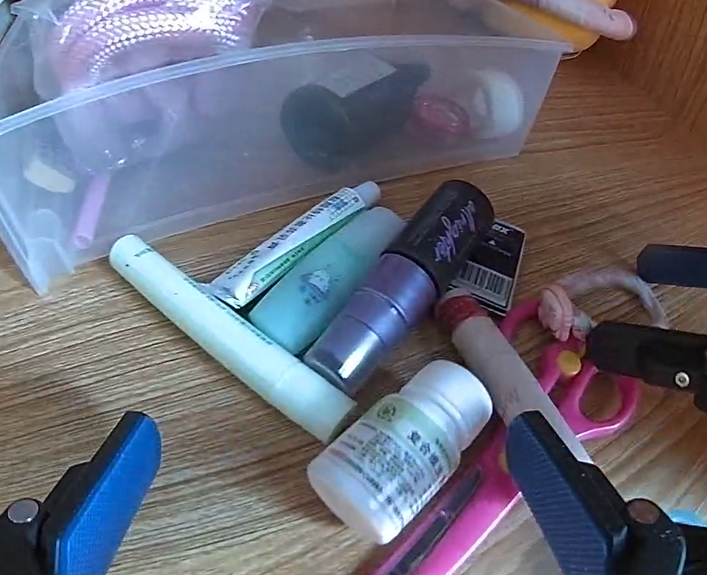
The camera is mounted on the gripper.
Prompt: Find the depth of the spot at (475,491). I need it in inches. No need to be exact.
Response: 5in

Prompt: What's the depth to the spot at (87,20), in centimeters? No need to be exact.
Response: 9cm

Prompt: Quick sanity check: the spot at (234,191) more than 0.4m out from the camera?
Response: no

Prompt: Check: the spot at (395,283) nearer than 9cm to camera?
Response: no

